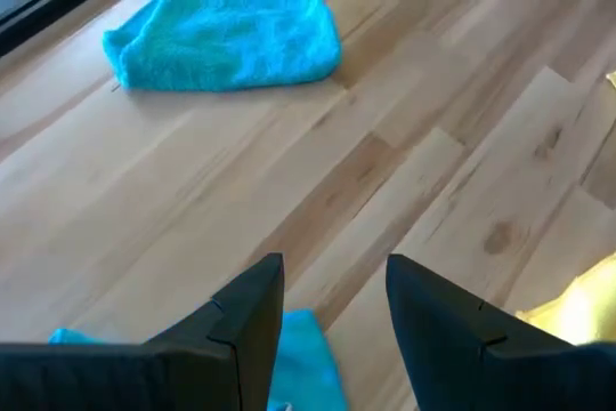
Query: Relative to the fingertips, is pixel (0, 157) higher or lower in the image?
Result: higher
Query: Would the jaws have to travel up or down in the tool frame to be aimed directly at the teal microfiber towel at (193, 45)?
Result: up
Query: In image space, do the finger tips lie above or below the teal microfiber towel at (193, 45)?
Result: below
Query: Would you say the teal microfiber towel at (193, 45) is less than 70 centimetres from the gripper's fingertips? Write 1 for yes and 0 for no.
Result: 1
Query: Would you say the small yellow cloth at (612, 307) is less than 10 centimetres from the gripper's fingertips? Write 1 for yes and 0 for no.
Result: 0
